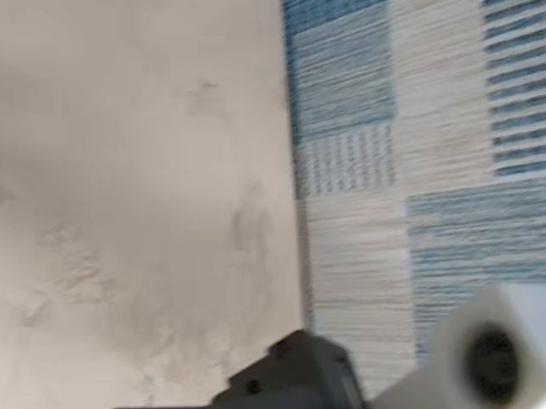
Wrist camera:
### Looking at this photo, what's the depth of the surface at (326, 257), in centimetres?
80.7 centimetres

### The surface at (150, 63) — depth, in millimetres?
526 millimetres

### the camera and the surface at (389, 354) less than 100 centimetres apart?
yes

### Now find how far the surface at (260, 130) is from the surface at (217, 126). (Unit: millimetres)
91 millimetres

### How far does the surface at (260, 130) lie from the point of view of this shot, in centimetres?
70.2 centimetres

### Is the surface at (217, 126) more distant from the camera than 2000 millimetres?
no

